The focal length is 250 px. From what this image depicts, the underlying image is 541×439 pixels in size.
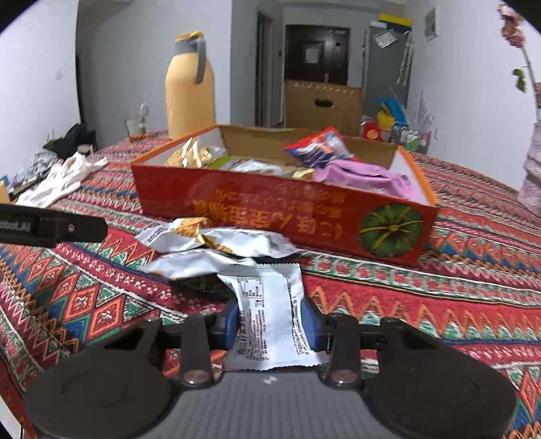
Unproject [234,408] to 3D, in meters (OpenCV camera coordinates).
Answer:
(-0.008, 0.035, 0.045)

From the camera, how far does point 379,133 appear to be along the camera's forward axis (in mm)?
1716

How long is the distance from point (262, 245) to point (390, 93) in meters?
3.081

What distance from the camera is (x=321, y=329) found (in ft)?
0.307

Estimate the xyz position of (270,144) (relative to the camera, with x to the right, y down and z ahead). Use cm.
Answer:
(-0.2, -17.5, 42.1)

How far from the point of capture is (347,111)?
1.065 metres

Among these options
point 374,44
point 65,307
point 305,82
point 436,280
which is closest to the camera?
point 65,307

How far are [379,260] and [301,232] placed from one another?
0.270 feet

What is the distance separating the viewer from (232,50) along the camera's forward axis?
2176 mm

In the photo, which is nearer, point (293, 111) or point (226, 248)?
point (226, 248)

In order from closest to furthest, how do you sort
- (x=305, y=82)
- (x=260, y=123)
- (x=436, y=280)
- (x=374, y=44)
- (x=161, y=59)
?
(x=436, y=280), (x=305, y=82), (x=374, y=44), (x=161, y=59), (x=260, y=123)

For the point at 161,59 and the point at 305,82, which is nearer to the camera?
the point at 305,82

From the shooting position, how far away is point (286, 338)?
119mm

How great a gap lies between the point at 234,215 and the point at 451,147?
1638 mm

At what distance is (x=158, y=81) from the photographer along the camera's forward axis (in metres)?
2.462

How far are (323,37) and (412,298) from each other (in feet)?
16.464

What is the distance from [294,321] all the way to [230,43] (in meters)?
2.996

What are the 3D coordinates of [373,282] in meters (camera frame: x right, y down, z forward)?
(0.090, 0.034, 0.208)

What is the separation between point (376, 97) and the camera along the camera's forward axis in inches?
93.92

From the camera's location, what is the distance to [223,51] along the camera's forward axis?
2132 millimetres

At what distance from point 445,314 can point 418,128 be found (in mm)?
2355

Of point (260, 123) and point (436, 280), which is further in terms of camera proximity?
point (260, 123)

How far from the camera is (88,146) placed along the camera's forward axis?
6.015ft
